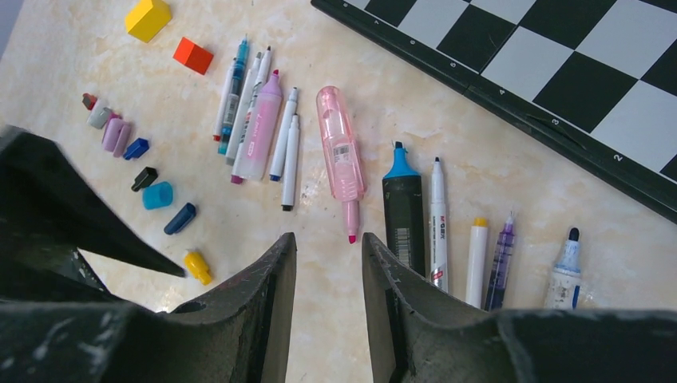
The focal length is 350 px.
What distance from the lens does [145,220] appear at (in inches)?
15.11

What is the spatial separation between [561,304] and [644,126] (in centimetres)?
10.3

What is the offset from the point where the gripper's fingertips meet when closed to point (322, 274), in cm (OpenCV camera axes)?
(-0.9, 4.3, 12.4)

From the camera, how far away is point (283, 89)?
0.318m

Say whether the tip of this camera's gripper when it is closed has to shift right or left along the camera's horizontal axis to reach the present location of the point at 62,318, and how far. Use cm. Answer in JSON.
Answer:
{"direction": "left", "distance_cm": 2.3}

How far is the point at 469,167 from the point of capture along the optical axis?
233 millimetres

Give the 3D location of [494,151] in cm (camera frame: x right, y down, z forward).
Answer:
(10.3, -2.8, 22.8)

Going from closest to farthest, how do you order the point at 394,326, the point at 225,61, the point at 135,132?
the point at 394,326 < the point at 225,61 < the point at 135,132

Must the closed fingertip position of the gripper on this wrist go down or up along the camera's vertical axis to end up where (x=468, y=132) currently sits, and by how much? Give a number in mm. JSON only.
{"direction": "up", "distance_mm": 63}

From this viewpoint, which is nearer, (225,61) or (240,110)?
(240,110)

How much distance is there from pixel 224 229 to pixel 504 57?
268mm

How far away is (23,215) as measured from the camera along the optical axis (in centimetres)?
17.8

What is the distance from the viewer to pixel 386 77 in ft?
0.889

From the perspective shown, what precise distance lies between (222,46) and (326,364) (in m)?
0.325

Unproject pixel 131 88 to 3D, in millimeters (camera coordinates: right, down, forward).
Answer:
(-263, -133, 433)

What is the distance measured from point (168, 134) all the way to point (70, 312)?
0.396m

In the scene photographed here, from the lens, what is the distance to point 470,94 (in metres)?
0.219

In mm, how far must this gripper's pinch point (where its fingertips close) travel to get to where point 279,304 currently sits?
55

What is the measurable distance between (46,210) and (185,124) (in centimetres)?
20.8

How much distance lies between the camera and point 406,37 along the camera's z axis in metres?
0.245

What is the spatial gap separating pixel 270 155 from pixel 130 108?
240mm

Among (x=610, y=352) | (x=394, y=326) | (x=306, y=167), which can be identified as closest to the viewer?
(x=610, y=352)

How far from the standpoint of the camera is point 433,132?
0.814 feet

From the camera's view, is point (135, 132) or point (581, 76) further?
point (135, 132)

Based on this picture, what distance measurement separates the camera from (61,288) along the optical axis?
0.604 ft

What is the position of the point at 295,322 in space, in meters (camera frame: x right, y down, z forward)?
(-0.035, 0.104, 0.279)
